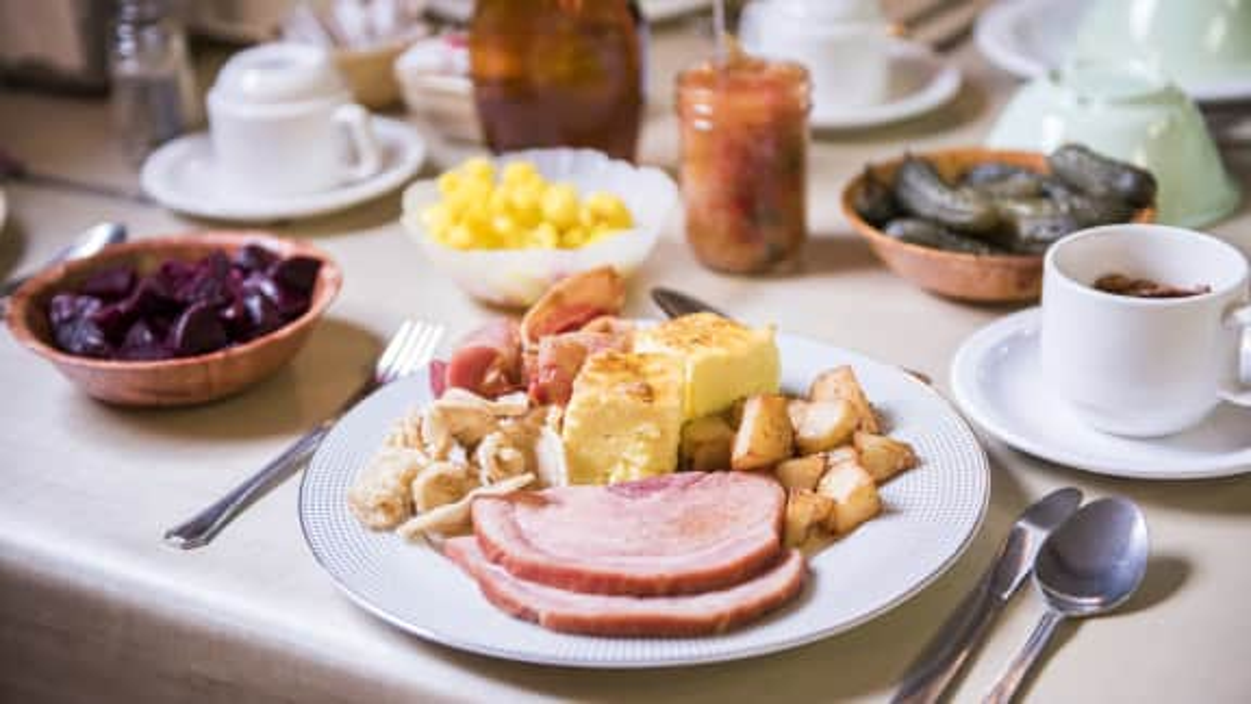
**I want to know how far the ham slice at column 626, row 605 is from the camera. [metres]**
0.843m

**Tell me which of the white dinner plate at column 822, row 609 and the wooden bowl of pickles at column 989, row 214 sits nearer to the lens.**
The white dinner plate

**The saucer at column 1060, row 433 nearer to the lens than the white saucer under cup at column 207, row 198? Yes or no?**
Yes

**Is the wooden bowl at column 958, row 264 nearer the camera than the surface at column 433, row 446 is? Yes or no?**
No

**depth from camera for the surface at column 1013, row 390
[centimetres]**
100.3cm

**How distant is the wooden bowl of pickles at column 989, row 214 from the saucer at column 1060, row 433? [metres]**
0.168m

